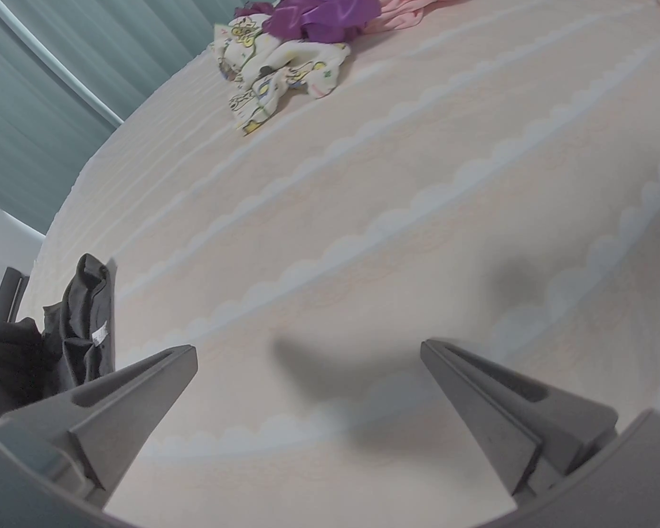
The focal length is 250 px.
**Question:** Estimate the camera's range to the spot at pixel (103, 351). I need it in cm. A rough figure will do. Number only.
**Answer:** 19

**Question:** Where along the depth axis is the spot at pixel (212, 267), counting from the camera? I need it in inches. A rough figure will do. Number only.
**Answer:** 7

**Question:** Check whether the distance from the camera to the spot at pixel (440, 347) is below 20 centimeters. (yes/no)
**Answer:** yes

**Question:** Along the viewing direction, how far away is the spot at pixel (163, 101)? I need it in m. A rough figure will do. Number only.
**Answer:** 0.57

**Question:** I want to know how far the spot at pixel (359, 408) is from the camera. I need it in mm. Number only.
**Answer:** 104

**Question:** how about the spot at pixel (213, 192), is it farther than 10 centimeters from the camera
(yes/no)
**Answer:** yes

